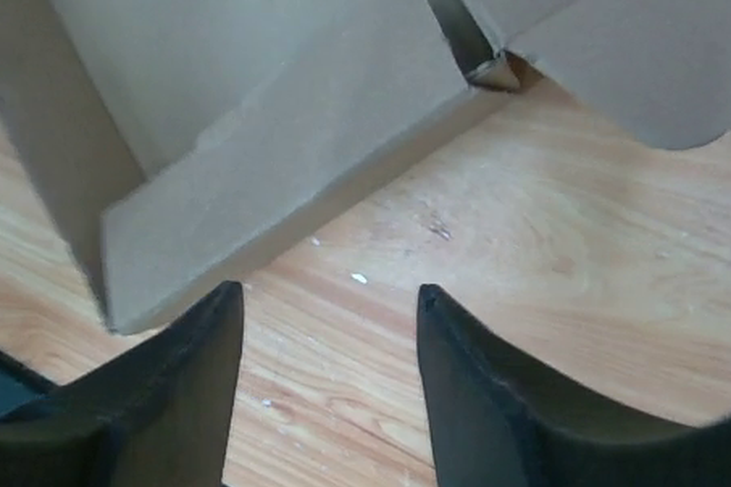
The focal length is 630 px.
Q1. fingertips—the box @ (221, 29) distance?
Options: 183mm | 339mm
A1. 183mm

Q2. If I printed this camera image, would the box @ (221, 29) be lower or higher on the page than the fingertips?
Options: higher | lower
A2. higher

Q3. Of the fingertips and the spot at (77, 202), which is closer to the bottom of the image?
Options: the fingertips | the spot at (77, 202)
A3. the fingertips

